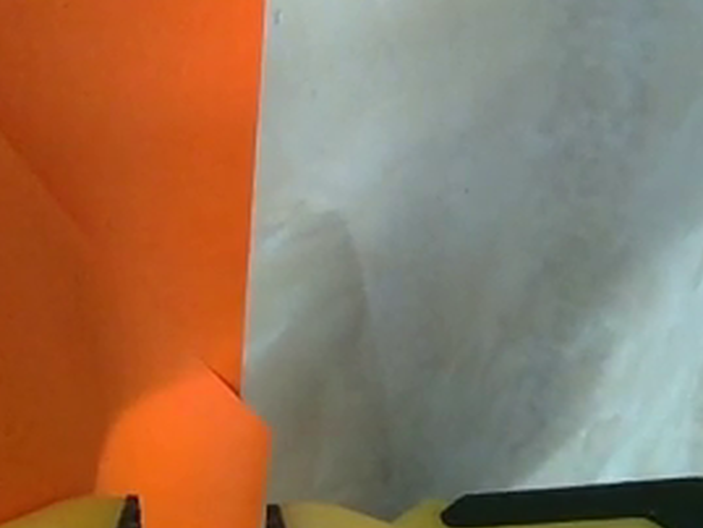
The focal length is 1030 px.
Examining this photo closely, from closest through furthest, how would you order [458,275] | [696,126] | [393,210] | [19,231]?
[19,231] < [393,210] < [458,275] < [696,126]

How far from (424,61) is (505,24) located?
2.2cm

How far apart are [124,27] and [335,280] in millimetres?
55

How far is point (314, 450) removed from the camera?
142 millimetres

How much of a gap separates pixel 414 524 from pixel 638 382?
0.122m

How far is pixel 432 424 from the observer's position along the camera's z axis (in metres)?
0.169

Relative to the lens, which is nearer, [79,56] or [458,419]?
[79,56]

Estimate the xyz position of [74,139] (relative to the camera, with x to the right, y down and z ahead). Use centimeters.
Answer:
(-2.4, -1.1, 8.8)

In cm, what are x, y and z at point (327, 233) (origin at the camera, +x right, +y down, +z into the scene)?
(-0.3, -0.4, 13.0)

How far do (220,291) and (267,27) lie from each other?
29 mm

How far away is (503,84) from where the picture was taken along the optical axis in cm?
15.7

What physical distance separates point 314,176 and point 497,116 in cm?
4.4

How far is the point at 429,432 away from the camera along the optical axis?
0.169 meters

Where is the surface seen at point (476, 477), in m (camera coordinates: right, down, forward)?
(0.021, 0.037, 0.189)

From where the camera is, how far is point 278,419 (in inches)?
5.21

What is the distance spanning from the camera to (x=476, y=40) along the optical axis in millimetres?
147

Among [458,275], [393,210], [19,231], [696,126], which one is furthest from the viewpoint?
[696,126]

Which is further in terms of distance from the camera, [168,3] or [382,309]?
[382,309]

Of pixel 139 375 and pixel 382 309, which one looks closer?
pixel 139 375

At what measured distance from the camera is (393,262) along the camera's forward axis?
0.145 m

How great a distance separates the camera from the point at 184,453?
0.110 metres

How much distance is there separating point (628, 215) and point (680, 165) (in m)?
0.026

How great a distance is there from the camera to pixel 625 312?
228 millimetres
